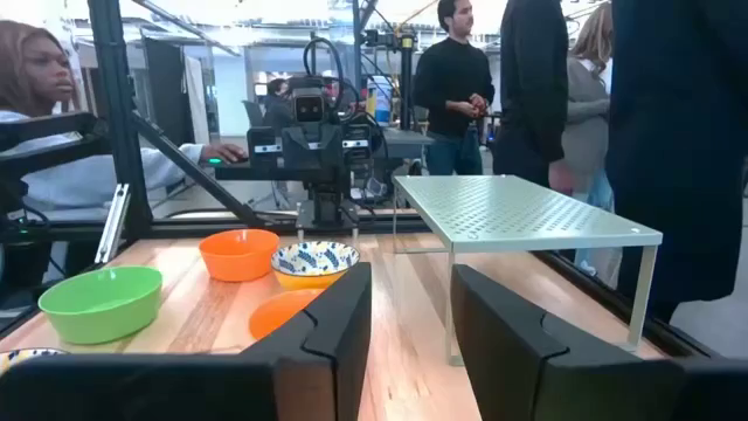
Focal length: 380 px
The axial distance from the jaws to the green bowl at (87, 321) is twenty-three centimetres.
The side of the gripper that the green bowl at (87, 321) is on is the left.
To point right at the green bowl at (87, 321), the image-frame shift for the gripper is down.
